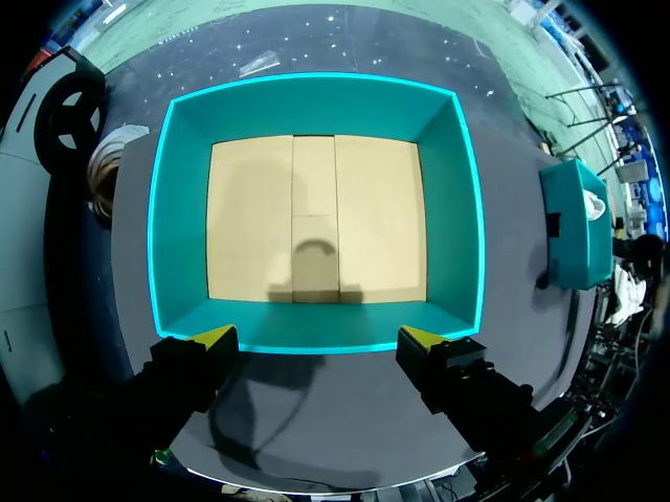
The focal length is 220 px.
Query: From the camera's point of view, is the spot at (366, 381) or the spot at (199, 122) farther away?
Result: The spot at (366, 381)
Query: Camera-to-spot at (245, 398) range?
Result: 32.9 cm
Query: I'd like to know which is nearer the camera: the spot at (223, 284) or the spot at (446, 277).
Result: The spot at (446, 277)
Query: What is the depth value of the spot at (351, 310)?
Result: 29.6 cm
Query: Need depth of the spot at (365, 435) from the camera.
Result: 33.8 cm
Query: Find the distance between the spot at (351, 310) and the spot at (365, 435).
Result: 31.2 cm
